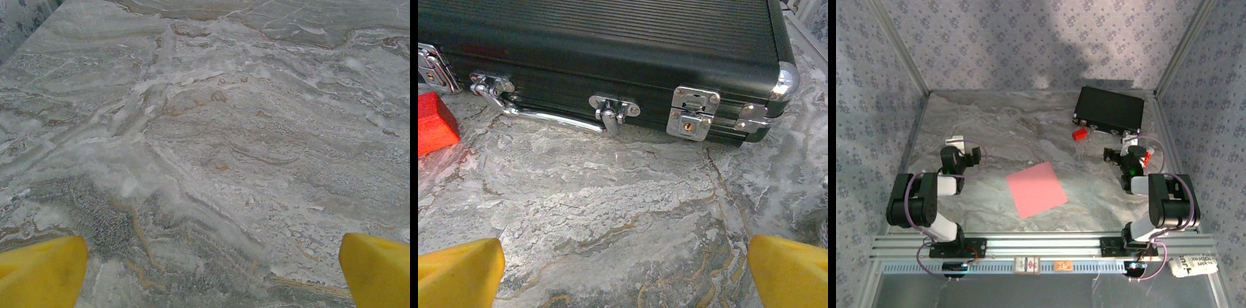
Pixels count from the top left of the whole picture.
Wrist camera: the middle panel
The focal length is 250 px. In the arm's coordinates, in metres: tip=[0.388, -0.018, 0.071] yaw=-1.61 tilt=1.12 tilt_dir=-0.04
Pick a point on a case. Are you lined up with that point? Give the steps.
Case: pixel (610, 45)
Going straight down, the gripper lands at: (626, 282)
Error right in the picture ≈ -0.007 m
Error up in the picture ≈ 0.111 m
Picture right, in the arm's axes = (cos(yaw), sin(yaw)) = (cos(-1.61), sin(-1.61)) = (-0.039, -0.999)
Picture up, in the arm's axes = (-sin(yaw), cos(yaw)) = (0.999, -0.039)
Move = error right × picture right + error up × picture up = -0.007 × (-0.039, -0.999) + 0.111 × (0.999, -0.039) = (0.111, 0.003) m
New position = tip + move = (0.388, -0.018) + (0.111, 0.003) = (0.499, -0.015) m
Length of the move = √(0.111² + 0.003²) = 0.111 m
Lined up (within 0.02 m)? 0.111 ≥ 0.02, so no
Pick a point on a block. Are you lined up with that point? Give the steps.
Block: pixel (434, 122)
Going straight down, the gripper lands at: (626, 282)
Error right in the picture ≈ -0.131 m
Error up in the picture ≈ 0.095 m
Picture right, in the arm's axes = (cos(yaw), sin(yaw)) = (cos(-1.61), sin(-1.61)) = (-0.039, -0.999)
Picture up, in the arm's axes = (-sin(yaw), cos(yaw)) = (0.999, -0.039)
Move = error right × picture right + error up × picture up = -0.131 × (-0.039, -0.999) + 0.095 × (0.999, -0.039) = (0.100, 0.127) m
New position = tip + move = (0.388, -0.018) + (0.100, 0.127) = (0.488, 0.109) m
Length of the move = √(0.100² + 0.127²) = 0.162 m
Lined up (within 0.02 m)? 0.162 ≥ 0.02, so no
